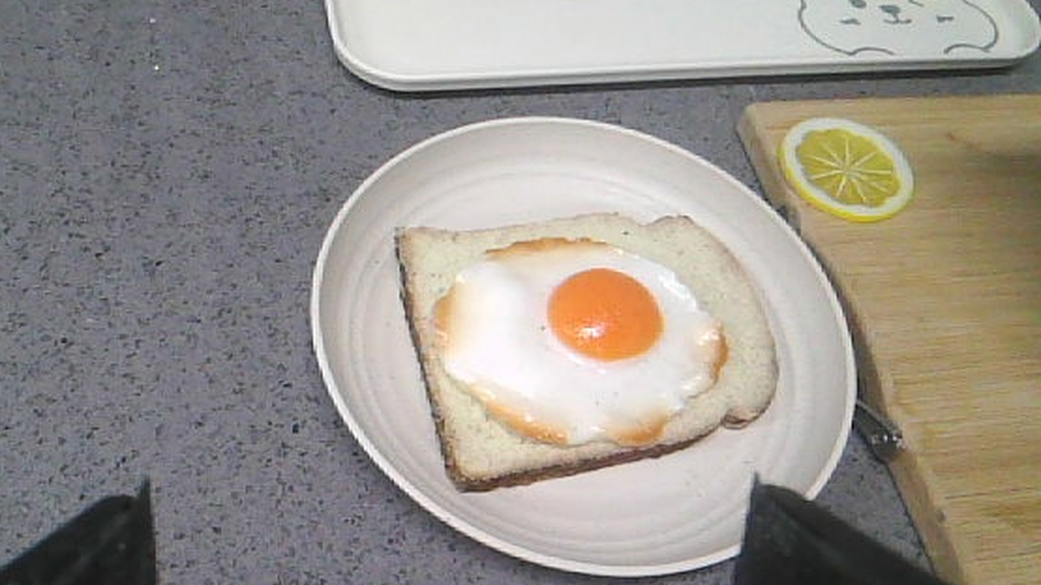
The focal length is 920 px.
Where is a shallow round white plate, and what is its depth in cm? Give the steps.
Pixel: (663, 516)
Opposite edges: (323, 247), (843, 446)
Size in pixels = sqrt((843 - 323)^2 + (446 - 247)^2) = 557 px
Actual size ≈ 19.6 cm
Distance = focal length * actual size / size in pixels = 920 * 19.6 / 557 = 32.4 cm
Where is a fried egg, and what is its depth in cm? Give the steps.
Pixel: (580, 340)
Opposite edges: (488, 252), (664, 422)
Size in pixels = sqrt((664 - 488)^2 + (422 - 252)^2) = 245 px
Actual size ≈ 8.9 cm
Distance = focal length * actual size / size in pixels = 920 * 8.9 / 245 = 33.4 cm
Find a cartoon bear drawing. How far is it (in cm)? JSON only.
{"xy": [856, 19], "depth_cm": 48.7}
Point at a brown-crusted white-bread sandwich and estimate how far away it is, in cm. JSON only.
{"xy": [488, 456], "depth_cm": 30.6}
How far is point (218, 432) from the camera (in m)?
0.32
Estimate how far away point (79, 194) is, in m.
0.37
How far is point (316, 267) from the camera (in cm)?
36.1
